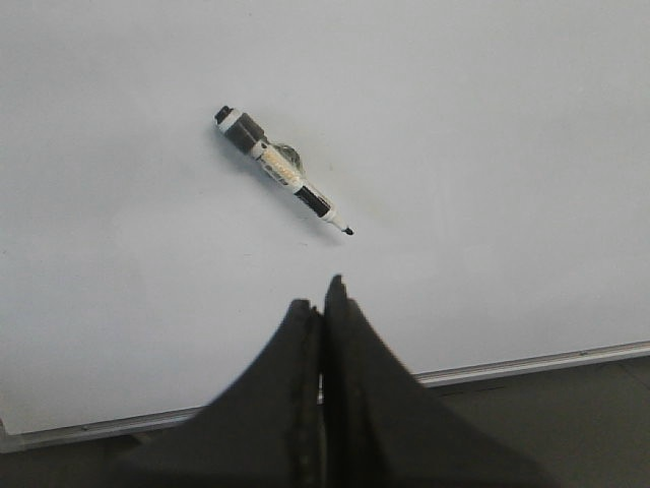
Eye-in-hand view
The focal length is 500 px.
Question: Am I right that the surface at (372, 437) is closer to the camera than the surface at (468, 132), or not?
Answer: yep

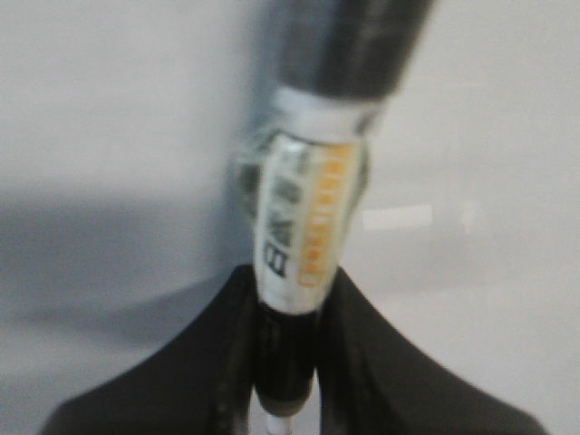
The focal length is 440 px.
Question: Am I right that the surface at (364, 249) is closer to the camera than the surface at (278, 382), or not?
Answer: nope

